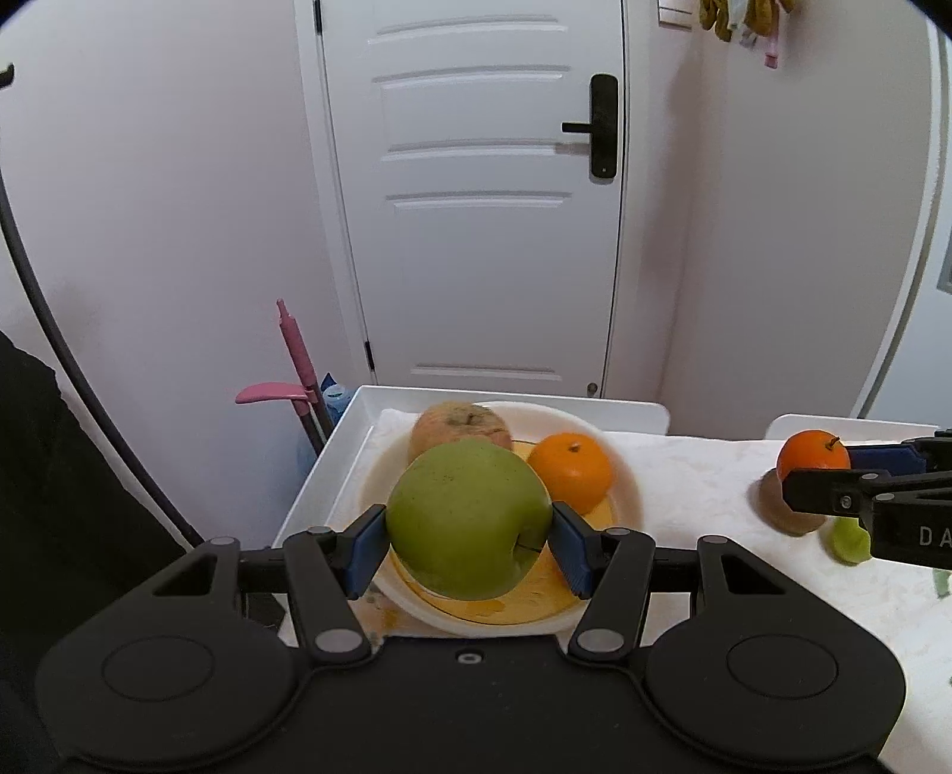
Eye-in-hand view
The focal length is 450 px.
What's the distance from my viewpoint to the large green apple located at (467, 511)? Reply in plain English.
Somewhere near 4.9 inches.
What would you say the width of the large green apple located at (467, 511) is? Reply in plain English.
About 1.9 inches across.
